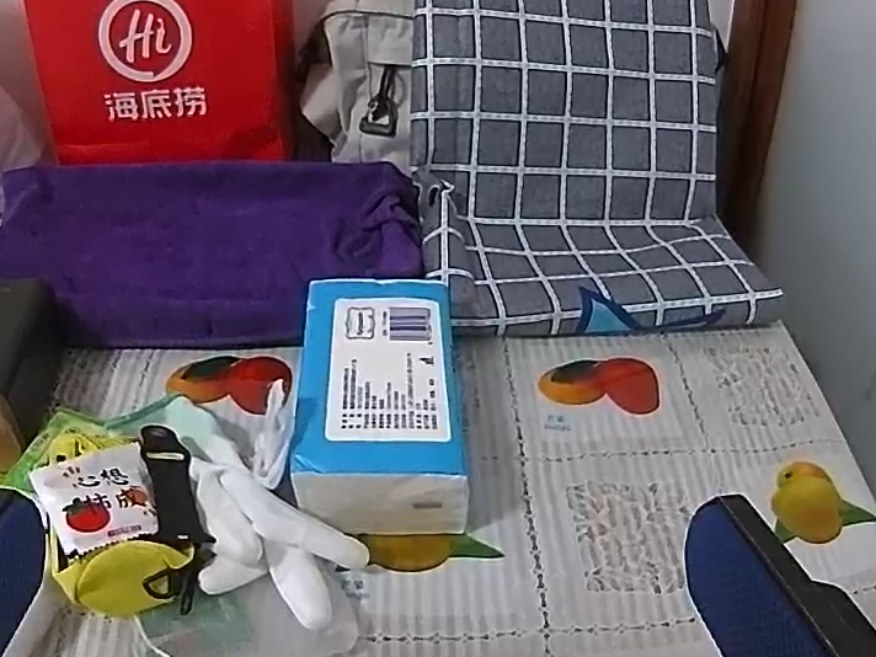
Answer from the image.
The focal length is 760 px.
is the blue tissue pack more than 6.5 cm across yep
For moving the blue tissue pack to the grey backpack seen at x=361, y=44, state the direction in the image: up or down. up
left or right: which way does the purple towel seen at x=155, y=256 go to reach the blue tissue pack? right
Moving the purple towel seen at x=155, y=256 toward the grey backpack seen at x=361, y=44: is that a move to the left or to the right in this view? right
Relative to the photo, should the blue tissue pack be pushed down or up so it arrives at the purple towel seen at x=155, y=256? up
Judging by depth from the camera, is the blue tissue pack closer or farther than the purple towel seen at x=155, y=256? closer
